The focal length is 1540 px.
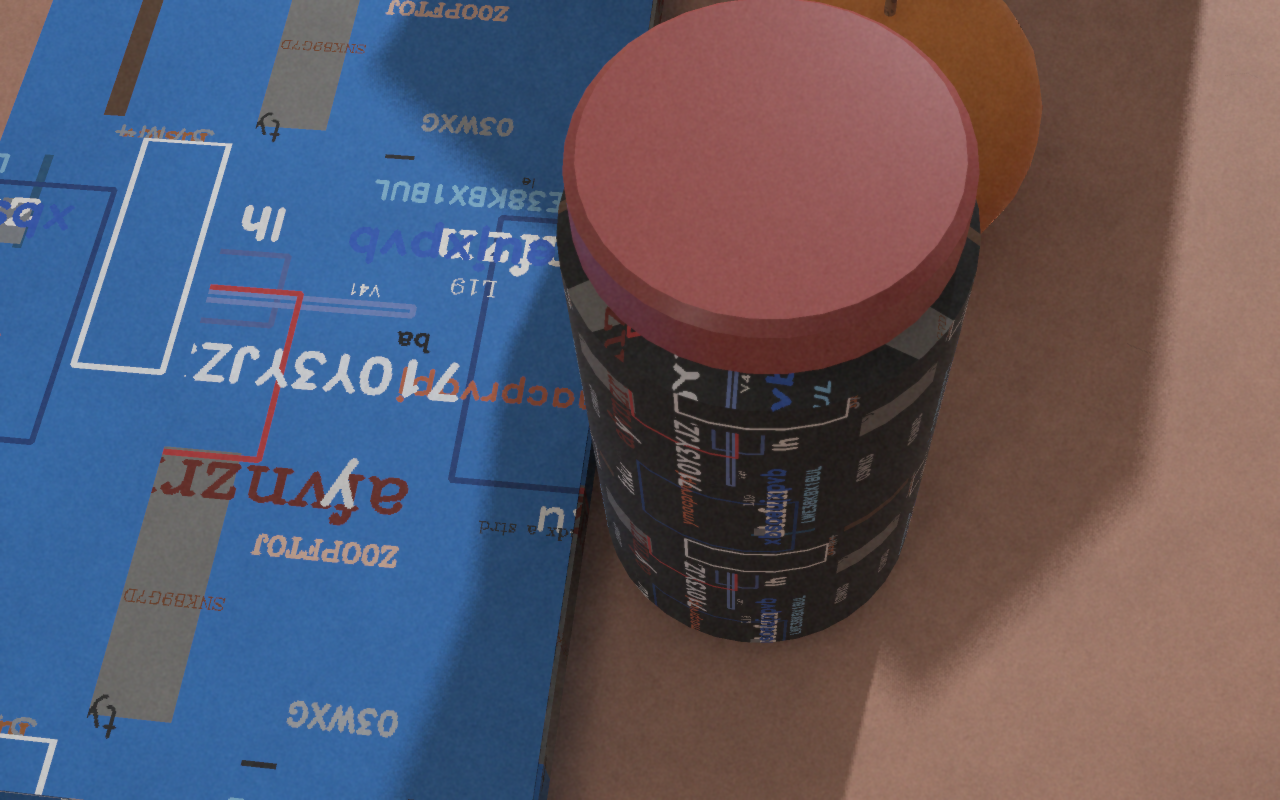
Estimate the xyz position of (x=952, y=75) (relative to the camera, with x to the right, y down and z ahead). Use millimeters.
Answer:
(67, -69, 330)

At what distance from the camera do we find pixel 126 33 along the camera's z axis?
415mm

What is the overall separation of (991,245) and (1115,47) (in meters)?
0.073

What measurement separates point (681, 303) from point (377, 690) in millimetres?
143

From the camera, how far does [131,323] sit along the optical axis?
1.223 ft

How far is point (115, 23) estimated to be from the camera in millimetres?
417

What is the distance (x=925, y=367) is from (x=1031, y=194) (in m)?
0.164

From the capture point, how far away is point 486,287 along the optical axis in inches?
14.66

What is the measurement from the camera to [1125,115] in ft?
1.321

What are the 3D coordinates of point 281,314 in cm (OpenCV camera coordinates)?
(-8.6, -2.1, 37.2)

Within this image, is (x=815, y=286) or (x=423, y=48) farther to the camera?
(x=423, y=48)

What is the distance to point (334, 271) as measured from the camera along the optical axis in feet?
1.236

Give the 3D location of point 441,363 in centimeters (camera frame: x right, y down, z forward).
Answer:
(-4.7, -0.9, 36.3)

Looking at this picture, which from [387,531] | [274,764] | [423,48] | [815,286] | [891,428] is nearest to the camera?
[815,286]

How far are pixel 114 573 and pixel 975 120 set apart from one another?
21.3 cm

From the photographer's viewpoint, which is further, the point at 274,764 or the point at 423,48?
the point at 423,48

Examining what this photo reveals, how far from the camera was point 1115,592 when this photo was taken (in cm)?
34.4

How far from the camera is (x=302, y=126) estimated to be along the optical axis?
1.304 ft

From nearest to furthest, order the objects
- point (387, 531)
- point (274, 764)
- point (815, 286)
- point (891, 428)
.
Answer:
1. point (815, 286)
2. point (891, 428)
3. point (274, 764)
4. point (387, 531)

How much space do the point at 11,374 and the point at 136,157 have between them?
6.6 cm

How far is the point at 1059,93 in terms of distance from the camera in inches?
16.02

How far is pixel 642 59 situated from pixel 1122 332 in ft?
0.583
